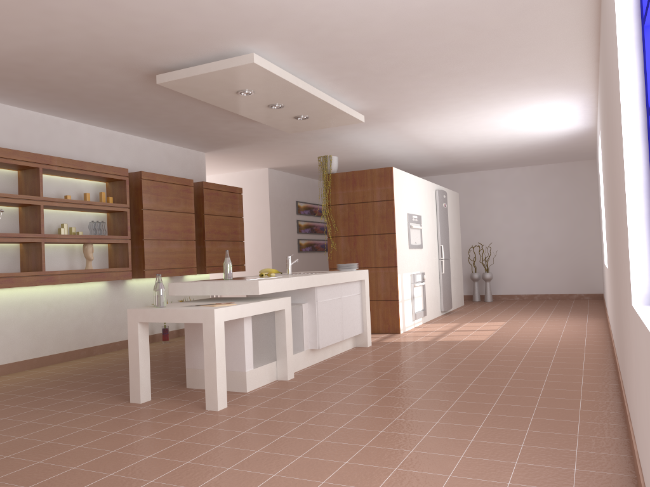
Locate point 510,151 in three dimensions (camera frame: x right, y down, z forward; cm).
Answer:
(291, -145, 885)

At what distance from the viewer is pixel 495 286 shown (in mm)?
10784

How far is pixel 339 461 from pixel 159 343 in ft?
15.3

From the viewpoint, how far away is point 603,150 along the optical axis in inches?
189

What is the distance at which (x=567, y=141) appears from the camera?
8.21 m

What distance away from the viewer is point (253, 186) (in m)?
9.61

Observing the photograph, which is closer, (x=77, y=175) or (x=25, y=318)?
(x=25, y=318)

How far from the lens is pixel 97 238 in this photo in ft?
18.6

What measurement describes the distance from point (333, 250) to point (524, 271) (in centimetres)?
506

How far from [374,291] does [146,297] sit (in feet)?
9.04

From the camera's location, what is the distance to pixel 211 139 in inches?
281

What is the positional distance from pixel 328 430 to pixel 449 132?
512 centimetres

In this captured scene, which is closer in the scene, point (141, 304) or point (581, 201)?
point (141, 304)

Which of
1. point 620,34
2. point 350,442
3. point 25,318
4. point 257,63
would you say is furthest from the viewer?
point 25,318

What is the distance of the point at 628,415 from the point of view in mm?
2787

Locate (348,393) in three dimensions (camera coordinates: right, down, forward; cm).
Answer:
(16, 103, 388)

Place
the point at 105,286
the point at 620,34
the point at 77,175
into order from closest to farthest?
the point at 620,34
the point at 77,175
the point at 105,286

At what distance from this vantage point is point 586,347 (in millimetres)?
5248

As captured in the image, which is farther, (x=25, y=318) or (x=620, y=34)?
(x=25, y=318)

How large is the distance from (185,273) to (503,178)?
21.6 feet

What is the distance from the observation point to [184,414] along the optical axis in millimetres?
3517

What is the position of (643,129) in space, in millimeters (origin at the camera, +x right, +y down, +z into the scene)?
(1210, -435, 2135)

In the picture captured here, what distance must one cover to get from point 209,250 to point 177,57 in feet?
11.3
